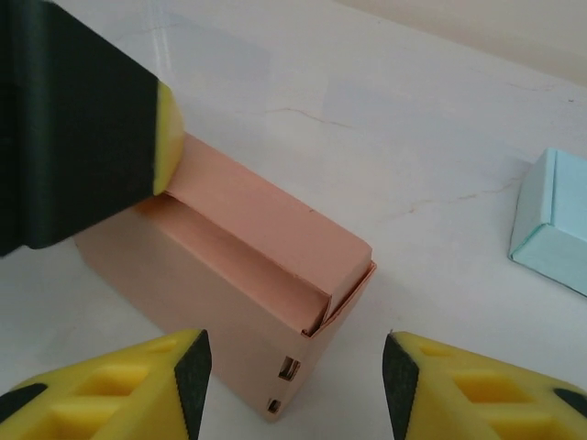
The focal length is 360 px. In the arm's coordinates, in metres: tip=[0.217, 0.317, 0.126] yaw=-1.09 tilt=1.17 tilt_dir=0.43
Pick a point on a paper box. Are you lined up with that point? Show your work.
Paper box: at (225, 256)
Going straight down, the gripper lands at: (267, 431)
Error right in the image ≈ -0.024 m
Error up in the image ≈ 0.037 m
Image right, in the arm's axes = (cos(yaw), sin(yaw)) = (cos(-1.09), sin(-1.09)) = (0.462, -0.887)
Image up, in the arm's axes = (-sin(yaw), cos(yaw)) = (0.887, 0.462)
Move = error right × image right + error up × image up = -0.024 × (0.462, -0.887) + 0.037 × (0.887, 0.462) = (0.022, 0.038) m
Goal = tip + move = (0.217, 0.317) + (0.022, 0.038) = (0.239, 0.355) m
Length of the move = √(0.022² + 0.038²) = 0.044 m
Lined up (within 0.02 m)? 0.044 ≥ 0.02, so no
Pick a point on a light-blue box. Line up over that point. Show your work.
Light-blue box: at (548, 236)
Going straight down, the gripper lands at: (267, 431)
Error right in the image ≈ 0.181 m
Error up in the image ≈ 0.113 m
Image right, in the arm's axes = (cos(yaw), sin(yaw)) = (cos(-1.09), sin(-1.09)) = (0.462, -0.887)
Image up, in the arm's axes = (-sin(yaw), cos(yaw)) = (0.887, 0.462)
Move = error right × image right + error up × image up = 0.181 × (0.462, -0.887) + 0.113 × (0.887, 0.462) = (0.184, -0.108) m
Goal = tip + move = (0.217, 0.317) + (0.184, -0.108) = (0.401, 0.209) m
Length of the move = √(0.184² + (-0.108)²) = 0.213 m
Lined up already (within 0.02 m)? 0.213 ≥ 0.02, so no
